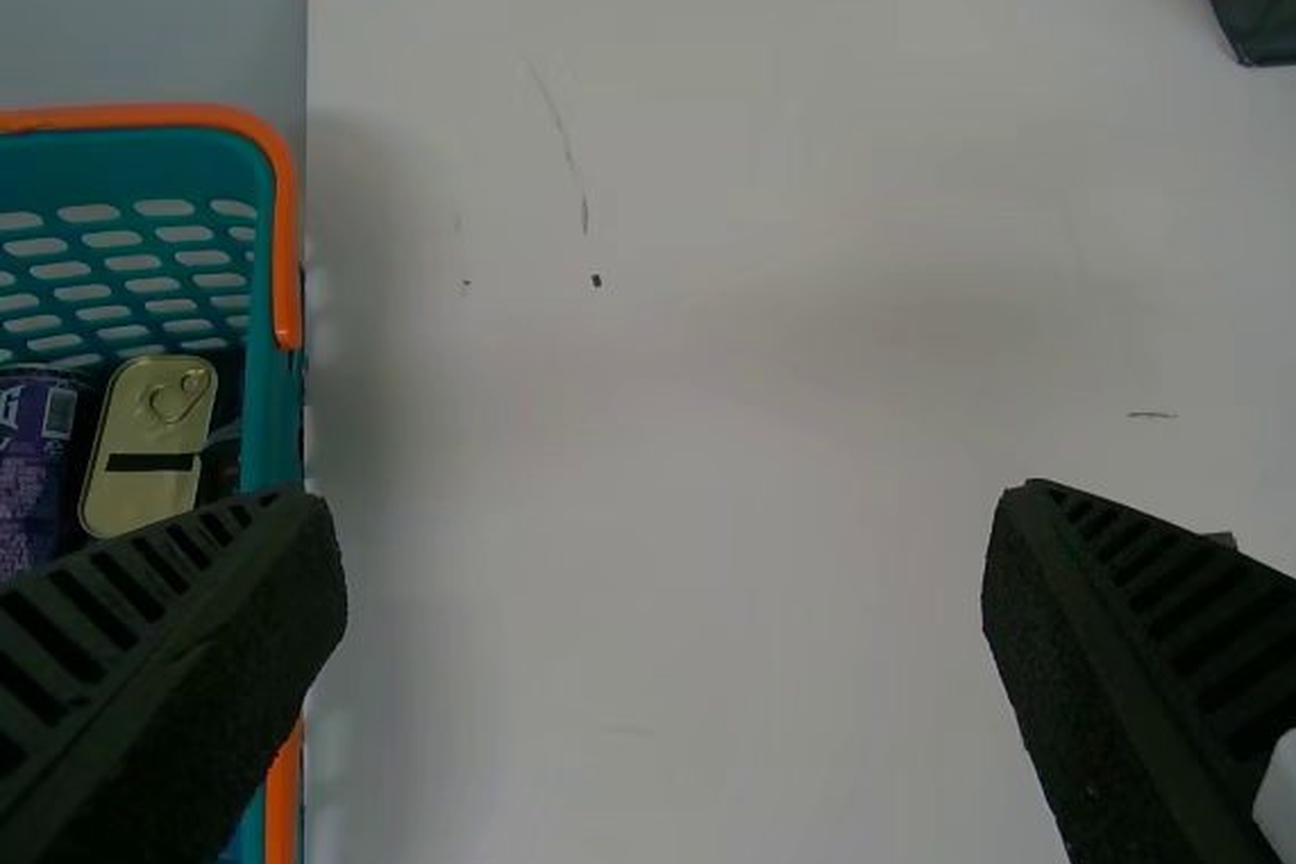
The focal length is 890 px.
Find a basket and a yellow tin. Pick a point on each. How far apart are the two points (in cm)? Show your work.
Basket: at (273, 409), depth ~ 30.5 cm
Yellow tin: at (148, 443), depth ~ 45.4 cm
Gap in the image plane ~ 14.3 cm
Depth gap = 45.4 - 30.5 = 14.9 cm
Distance = sqrt(gap in the image plane**2 + depth gap**2) = sqrt(14.3**2 + 14.9**2) = 20.7 cm
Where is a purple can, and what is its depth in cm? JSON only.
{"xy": [32, 466], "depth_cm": 43.9}
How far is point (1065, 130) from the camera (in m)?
0.451
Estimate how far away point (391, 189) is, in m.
0.414
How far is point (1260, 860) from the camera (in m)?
0.063
